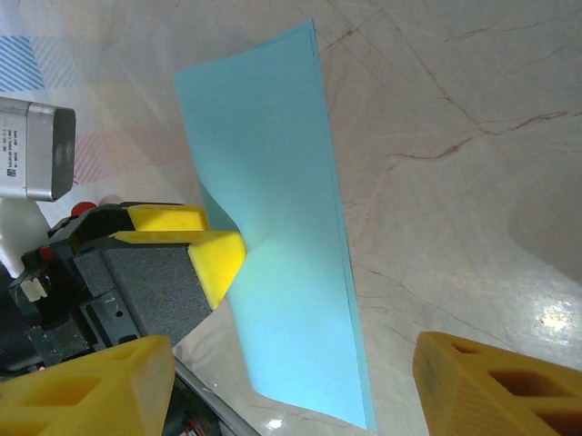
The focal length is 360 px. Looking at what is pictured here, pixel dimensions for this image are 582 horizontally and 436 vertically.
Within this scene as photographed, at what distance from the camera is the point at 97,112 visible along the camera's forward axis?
38.9 cm

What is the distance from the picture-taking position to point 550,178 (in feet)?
0.30

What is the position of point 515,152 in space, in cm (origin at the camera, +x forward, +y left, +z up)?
(9.6, -6.2, 1.8)

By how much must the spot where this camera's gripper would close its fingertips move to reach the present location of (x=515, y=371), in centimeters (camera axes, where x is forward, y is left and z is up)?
(-2.3, -4.4, 0.5)

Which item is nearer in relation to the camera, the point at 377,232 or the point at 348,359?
the point at 377,232

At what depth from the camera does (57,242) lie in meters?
0.16

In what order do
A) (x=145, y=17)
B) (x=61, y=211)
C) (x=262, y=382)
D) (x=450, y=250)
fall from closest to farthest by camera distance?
(x=450, y=250) → (x=145, y=17) → (x=262, y=382) → (x=61, y=211)

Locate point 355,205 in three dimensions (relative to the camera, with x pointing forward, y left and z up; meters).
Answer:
(0.146, -0.028, 0.006)

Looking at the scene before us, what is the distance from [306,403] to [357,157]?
0.17 meters

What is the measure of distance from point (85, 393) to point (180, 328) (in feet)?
0.31

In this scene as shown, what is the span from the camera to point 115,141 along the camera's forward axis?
14.64 inches

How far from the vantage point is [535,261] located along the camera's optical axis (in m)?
0.10

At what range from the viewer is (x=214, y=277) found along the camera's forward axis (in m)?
0.17

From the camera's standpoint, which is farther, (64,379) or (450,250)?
(450,250)

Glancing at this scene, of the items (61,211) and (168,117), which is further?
(61,211)

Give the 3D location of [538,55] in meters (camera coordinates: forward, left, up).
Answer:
(0.086, -0.061, 0.040)

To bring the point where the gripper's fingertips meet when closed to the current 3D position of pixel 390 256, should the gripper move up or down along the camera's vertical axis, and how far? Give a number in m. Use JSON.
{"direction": "up", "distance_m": 0.020}

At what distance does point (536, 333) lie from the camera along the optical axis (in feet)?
0.35

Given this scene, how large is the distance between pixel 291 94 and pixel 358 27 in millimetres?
42

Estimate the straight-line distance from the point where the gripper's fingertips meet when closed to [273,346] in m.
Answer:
0.15

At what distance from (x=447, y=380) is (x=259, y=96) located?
0.464ft

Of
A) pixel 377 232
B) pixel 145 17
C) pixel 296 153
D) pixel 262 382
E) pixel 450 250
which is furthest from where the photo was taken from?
pixel 262 382

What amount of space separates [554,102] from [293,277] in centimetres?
13.7

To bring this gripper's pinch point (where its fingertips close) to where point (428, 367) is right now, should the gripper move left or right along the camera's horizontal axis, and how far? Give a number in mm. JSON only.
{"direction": "right", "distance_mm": 32}

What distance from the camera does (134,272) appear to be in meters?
0.15

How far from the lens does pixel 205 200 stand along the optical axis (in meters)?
0.23

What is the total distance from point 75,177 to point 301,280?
568 millimetres
